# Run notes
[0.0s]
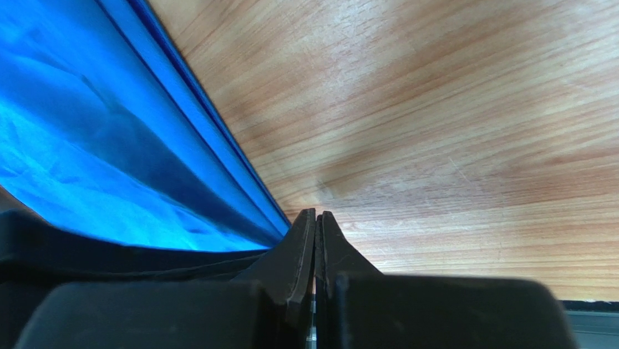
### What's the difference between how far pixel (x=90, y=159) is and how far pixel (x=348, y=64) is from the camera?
95mm.

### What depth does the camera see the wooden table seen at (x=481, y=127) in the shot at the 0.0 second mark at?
104mm.

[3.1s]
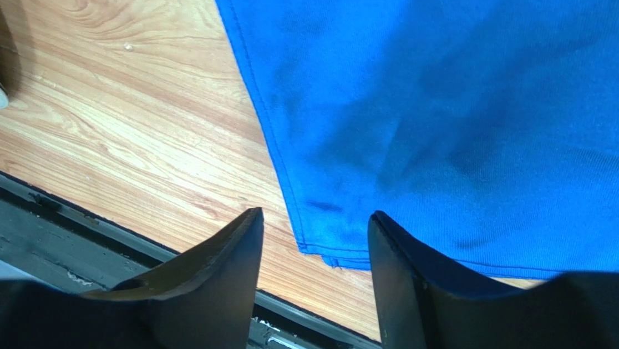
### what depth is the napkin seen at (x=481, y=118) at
122mm.

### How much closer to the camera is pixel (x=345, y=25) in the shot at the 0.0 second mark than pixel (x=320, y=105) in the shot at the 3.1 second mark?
43mm.

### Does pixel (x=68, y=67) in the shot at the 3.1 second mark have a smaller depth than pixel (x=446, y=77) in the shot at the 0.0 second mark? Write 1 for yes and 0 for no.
0

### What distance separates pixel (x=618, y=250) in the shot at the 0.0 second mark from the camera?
116mm.

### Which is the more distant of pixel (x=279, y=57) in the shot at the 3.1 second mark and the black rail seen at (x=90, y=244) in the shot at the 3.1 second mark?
The black rail seen at (x=90, y=244) in the shot at the 3.1 second mark.

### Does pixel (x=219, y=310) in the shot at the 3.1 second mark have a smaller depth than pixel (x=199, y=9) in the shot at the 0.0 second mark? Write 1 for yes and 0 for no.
1

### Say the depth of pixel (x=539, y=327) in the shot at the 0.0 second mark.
31mm.

